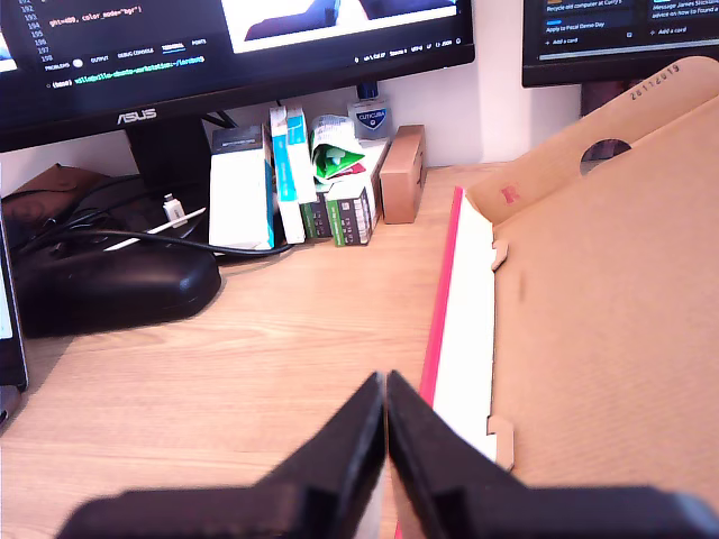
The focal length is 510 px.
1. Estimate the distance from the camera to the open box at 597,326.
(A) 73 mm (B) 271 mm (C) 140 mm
(B)
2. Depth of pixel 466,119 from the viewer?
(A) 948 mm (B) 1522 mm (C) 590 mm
(C)
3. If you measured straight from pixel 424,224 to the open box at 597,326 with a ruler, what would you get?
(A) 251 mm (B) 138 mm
(A)
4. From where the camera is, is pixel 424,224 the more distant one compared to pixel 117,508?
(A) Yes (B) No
(A)
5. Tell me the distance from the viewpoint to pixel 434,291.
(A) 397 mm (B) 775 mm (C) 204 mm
(A)
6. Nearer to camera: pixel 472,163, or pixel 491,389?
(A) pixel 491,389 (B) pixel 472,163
(A)
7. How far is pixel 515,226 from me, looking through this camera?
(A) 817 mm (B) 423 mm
(B)
